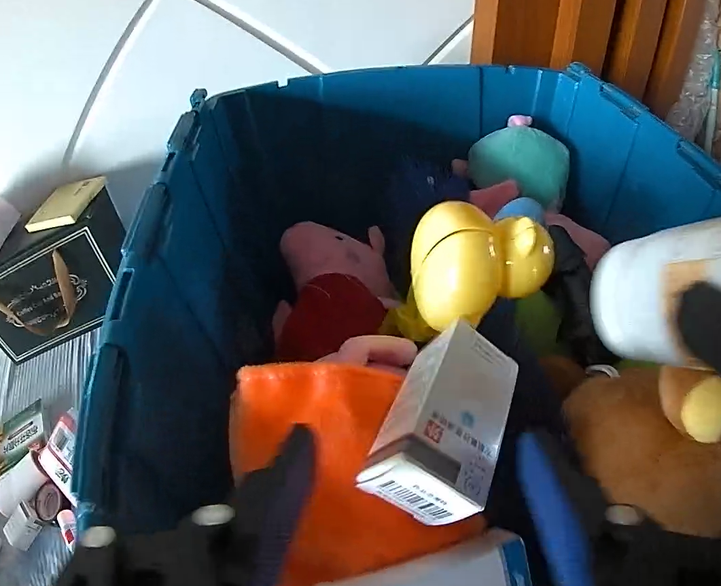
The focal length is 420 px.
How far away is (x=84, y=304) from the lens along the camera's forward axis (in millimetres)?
519

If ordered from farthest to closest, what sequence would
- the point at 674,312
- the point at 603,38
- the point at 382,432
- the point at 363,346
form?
the point at 603,38, the point at 363,346, the point at 382,432, the point at 674,312

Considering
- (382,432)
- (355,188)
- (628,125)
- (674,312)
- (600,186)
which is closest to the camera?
(674,312)

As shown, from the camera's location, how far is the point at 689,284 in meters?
0.079

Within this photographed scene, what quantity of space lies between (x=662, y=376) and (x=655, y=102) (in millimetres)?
779

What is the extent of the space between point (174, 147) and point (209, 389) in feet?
0.537

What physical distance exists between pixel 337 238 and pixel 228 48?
352 millimetres

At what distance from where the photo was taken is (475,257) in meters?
0.139

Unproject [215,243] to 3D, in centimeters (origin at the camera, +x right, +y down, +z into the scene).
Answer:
(-10.4, -3.7, 28.7)

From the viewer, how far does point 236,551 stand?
0.071 metres

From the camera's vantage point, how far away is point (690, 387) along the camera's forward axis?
0.382ft

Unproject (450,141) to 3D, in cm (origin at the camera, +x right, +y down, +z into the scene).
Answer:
(9.2, -16.3, 41.8)

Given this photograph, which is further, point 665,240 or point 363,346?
point 363,346

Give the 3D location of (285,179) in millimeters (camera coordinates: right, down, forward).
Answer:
(-78, -117, 417)

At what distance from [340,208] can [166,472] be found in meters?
0.346

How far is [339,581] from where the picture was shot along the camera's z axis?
4.25 inches

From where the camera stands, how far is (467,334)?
0.459 ft

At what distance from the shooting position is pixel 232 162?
1.232ft

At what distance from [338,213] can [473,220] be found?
1.030 ft

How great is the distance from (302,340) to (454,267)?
20.8 centimetres

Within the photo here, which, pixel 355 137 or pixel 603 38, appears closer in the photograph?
pixel 355 137

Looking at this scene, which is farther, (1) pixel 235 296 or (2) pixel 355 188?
(2) pixel 355 188

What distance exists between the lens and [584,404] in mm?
169
